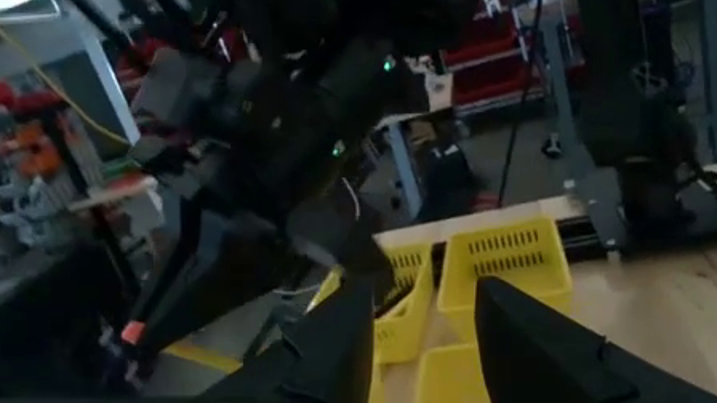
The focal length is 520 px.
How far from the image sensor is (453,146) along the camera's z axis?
10.820 ft

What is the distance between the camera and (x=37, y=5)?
14.271 feet

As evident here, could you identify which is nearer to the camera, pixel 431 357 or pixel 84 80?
pixel 431 357

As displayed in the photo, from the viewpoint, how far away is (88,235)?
2386 mm

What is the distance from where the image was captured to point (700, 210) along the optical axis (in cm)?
50.6

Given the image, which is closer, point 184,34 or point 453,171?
point 184,34

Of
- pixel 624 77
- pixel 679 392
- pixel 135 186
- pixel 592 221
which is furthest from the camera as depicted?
pixel 135 186

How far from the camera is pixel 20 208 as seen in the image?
242.2cm

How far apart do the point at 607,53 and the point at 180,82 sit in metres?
0.400

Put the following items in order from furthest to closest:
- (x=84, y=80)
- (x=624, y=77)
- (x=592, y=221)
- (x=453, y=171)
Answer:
(x=84, y=80) → (x=453, y=171) → (x=592, y=221) → (x=624, y=77)

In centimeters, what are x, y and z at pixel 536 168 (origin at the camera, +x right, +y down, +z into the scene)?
(103.7, -19.0, 295.6)

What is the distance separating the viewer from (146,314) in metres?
0.255

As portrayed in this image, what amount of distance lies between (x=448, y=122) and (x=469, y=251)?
3.260 m

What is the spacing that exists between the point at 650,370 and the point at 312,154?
0.692ft

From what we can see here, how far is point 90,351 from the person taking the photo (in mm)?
1936

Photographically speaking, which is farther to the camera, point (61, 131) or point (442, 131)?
point (442, 131)

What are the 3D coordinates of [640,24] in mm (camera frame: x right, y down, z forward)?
(263, -164, 468)

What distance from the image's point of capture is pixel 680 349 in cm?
37.9

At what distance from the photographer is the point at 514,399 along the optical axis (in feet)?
0.271

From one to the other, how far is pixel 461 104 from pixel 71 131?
2457 millimetres

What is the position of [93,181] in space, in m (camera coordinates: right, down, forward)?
(-1.261, -0.094, 2.539)

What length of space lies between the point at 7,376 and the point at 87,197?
2.968 feet

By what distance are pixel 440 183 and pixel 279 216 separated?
2.844 meters
